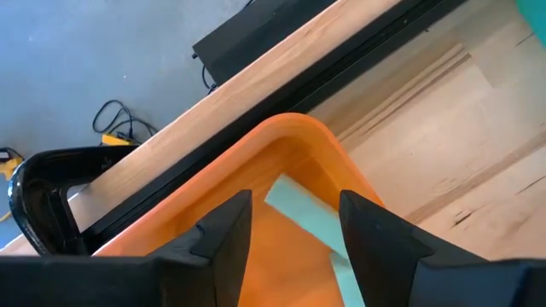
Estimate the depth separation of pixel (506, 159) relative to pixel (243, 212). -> About 79 millimetres
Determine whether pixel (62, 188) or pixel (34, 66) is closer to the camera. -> Pixel (62, 188)
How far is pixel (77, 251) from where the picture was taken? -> About 160 millimetres
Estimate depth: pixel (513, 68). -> About 160 millimetres
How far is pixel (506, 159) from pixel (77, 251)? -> About 260 millimetres
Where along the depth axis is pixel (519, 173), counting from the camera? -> About 163 millimetres
